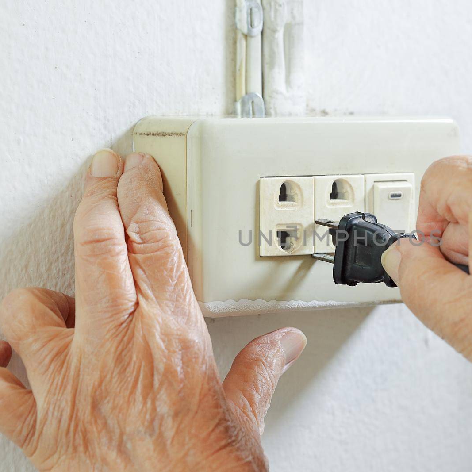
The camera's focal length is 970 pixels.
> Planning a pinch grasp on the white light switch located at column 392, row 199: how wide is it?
21 mm
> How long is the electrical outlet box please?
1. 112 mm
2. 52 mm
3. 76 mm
1.
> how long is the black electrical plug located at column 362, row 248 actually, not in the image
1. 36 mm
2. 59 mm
2.
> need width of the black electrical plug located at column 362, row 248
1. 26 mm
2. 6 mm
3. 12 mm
1.
